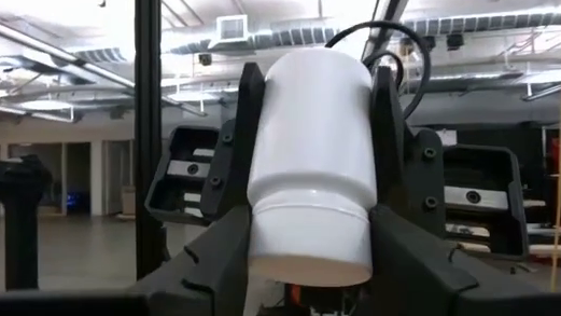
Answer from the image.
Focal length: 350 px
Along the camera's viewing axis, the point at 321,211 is 8.7cm out.
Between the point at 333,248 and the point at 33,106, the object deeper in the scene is the point at 33,106.
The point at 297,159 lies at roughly 9.4cm from the camera.
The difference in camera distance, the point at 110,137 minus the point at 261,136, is 534.2cm.
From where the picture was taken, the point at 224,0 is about 368.7cm away.
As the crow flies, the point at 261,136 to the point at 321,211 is 3.3cm.
